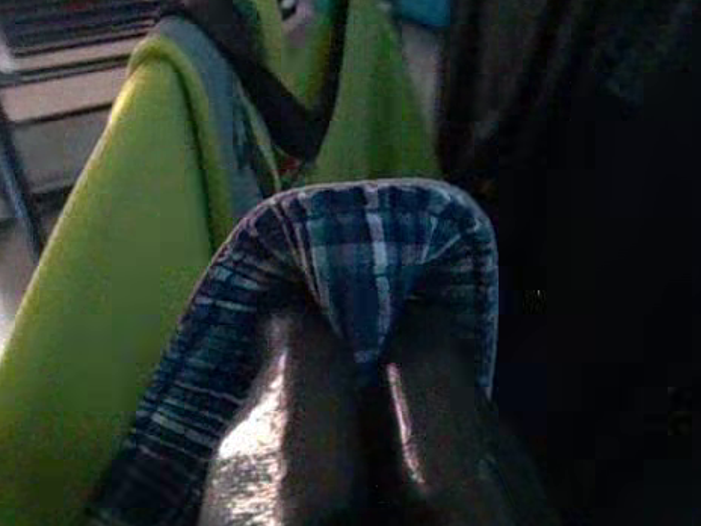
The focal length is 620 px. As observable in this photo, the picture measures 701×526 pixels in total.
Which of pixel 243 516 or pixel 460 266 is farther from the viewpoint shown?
pixel 460 266

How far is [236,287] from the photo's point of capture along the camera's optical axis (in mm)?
93

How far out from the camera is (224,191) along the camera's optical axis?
0.581 ft

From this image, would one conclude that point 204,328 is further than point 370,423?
Yes

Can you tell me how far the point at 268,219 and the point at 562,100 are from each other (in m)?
0.31

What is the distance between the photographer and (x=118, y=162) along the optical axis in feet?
0.46

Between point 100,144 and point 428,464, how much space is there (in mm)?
119

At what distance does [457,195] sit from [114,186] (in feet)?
0.28

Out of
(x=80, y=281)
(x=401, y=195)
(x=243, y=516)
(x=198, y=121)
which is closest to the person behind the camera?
(x=243, y=516)

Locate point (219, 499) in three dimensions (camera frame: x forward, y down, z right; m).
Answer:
(0.059, 0.023, -0.013)

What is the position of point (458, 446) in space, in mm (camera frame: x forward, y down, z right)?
(62, 18, 11)

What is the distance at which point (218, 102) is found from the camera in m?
0.17

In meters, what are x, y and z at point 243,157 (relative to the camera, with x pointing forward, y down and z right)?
(0.190, -0.032, -0.033)

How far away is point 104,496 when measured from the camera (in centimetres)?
10.4

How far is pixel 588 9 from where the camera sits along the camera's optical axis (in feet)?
1.07

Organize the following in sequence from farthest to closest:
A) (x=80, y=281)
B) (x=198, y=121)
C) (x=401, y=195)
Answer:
(x=198, y=121) → (x=80, y=281) → (x=401, y=195)

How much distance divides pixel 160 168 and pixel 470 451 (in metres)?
0.12

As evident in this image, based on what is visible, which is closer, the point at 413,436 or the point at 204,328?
the point at 413,436

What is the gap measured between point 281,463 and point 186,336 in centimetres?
4.9

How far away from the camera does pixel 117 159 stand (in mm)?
141

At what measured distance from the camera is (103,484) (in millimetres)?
105

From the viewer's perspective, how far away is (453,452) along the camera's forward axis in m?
0.06
